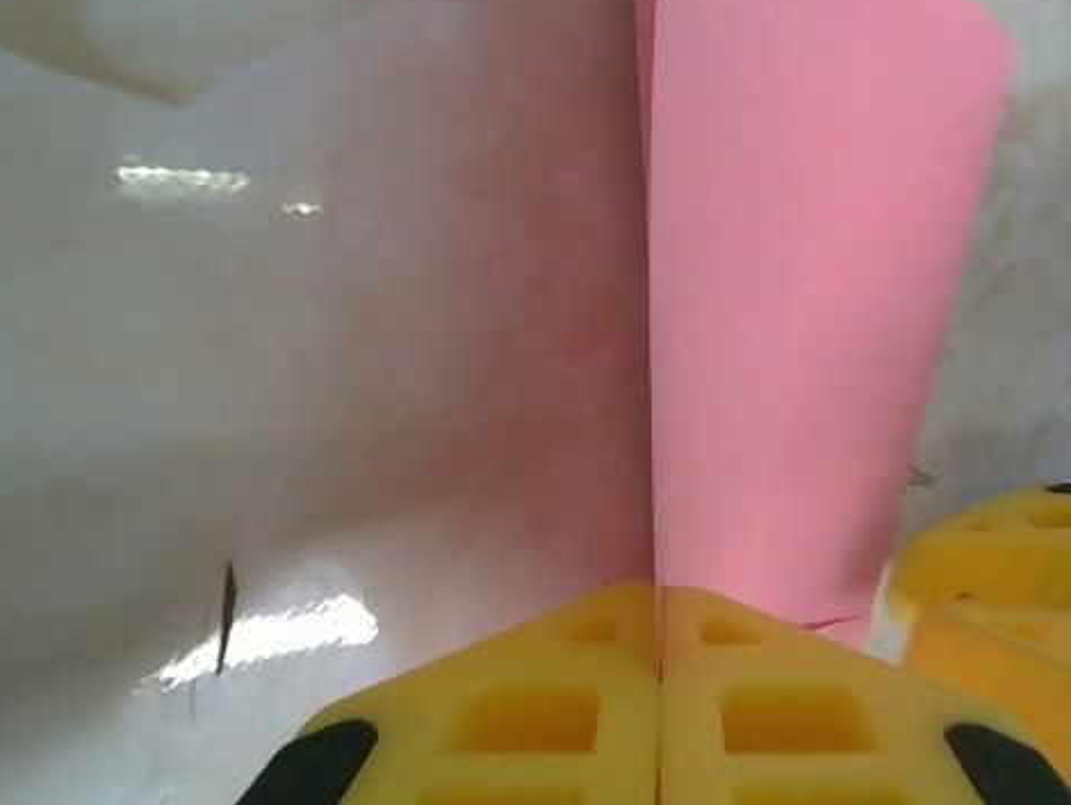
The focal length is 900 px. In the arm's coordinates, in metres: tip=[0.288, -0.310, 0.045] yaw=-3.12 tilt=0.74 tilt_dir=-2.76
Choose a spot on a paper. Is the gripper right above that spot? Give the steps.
Paper: at (796, 272)
Where the gripper would land: (502, 522)
Offset right in the image ≈ 0.056 m
Offset up in the image ≈ 0.028 m
Image right, in the arm's axes = (cos(yaw), sin(yaw)) = (cos(-3.12), sin(-3.12)) = (-1.000, -0.022)
Image up, in the arm's axes = (-sin(yaw), cos(yaw)) = (0.022, -1.000)
Move = offset right · image right + offset up · image up = 0.056 · (-1.000, -0.022) + 0.028 · (0.022, -1.000) = (-0.055, -0.029) m
Goal = tip + move = (0.288, -0.310) + (-0.055, -0.029) = (0.233, -0.339) m
Length of the move = √((-0.055)² + (-0.029)²) = 0.062 m
Lined up (within 0.02 m)? 0.062 ≥ 0.02, so no
